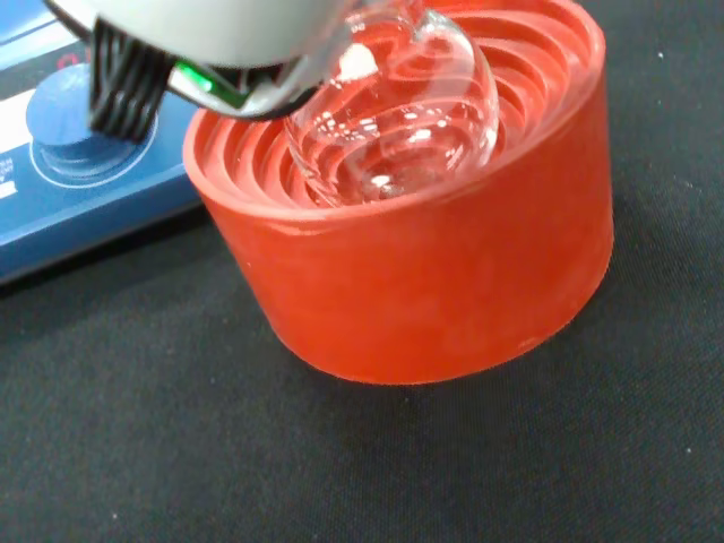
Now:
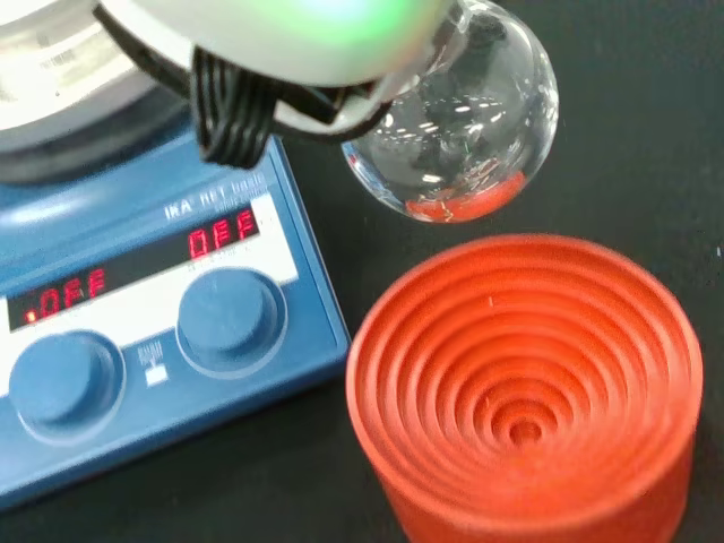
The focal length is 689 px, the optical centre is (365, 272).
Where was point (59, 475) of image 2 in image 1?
out of view
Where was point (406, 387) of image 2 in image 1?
[267, 149]
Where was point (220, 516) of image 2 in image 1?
[71, 340]
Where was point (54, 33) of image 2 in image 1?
out of view
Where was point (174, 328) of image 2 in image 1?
[30, 143]
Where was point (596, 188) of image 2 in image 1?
hidden
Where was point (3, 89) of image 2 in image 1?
out of view
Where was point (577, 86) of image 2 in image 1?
out of view
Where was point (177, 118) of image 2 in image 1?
out of view
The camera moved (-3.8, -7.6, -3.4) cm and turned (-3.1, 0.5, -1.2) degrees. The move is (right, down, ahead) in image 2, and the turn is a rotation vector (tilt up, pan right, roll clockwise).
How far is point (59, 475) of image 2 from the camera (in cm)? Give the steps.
In image 1: out of view, so can't triangulate
Depth by eye: about 24.2 cm
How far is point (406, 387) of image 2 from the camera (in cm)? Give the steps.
In image 1: (267, 149)
Lens distortion: small
Without the rotation = (267, 149) rotated by (3.1, -0.5, 1.2) degrees = (263, 108)
Shift in y = 108 - 387 = -279 px
Pixels from centre = 108 - 272 = -164 px
Depth = (focal length * move down - pixels from centre * move ahead) / shift = (689 * (-7.6) - (-164) * (-3.4)) / (-279) = (-5236.4 - 557.6) / (-279) = -5794 / (-279) = 20.8 cm
